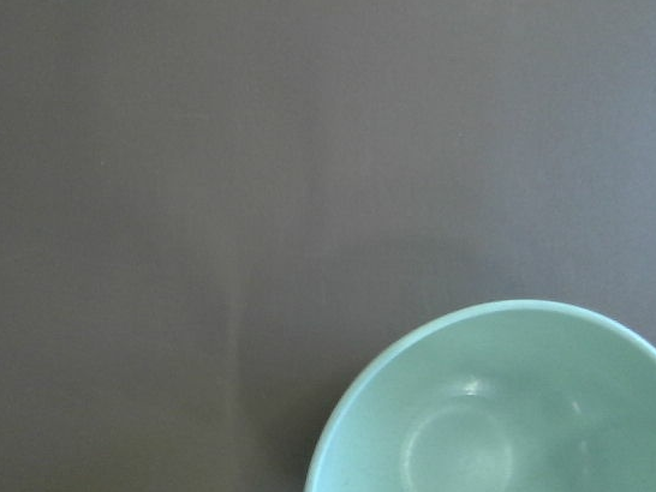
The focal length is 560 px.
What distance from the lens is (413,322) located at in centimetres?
22.2

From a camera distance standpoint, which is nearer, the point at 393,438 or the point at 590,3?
the point at 393,438

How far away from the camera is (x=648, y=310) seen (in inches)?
9.19

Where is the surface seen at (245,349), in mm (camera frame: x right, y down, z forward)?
(-32, 40, 214)

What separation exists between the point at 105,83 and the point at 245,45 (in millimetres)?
56

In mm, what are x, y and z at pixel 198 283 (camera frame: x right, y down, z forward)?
(-49, 14, 213)

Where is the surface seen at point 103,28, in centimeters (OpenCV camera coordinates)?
(-8.6, -8.3, 21.3)

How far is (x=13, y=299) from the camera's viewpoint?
0.675ft

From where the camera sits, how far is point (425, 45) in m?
0.227

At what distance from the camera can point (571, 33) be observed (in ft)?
0.768

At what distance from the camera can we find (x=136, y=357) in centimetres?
21.0

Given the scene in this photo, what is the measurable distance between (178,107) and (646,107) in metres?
0.193

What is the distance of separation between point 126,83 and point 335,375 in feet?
0.454

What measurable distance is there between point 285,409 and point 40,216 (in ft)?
0.386

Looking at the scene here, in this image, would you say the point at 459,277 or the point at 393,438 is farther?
the point at 459,277

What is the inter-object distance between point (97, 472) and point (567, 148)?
0.224 meters

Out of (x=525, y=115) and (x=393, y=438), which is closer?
(x=393, y=438)

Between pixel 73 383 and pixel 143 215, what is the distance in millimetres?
68

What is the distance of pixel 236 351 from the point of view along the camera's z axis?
21.4 centimetres

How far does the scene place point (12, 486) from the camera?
20.3cm

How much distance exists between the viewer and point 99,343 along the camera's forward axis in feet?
0.683
